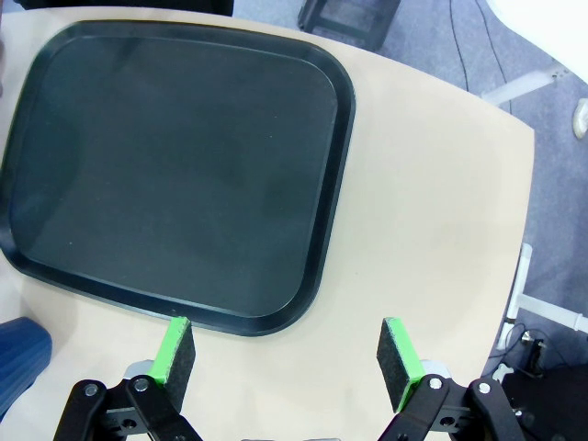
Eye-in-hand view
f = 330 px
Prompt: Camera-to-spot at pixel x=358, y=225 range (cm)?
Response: Its depth is about 30.1 centimeters.

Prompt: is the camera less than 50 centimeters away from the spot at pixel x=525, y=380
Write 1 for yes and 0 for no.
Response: 0

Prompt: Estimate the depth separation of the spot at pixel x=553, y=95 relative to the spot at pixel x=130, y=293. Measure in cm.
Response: About 96.0 centimeters.

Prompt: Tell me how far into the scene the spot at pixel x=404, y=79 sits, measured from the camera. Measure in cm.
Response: Close to 29.9 centimeters.

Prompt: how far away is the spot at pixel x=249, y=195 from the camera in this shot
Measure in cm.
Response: 28.6 centimeters from the camera.

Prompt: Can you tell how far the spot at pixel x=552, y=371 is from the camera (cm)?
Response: Depth: 111.7 centimeters.

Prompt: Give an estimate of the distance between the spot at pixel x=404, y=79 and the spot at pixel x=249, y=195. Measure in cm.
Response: It's about 19.3 centimeters.

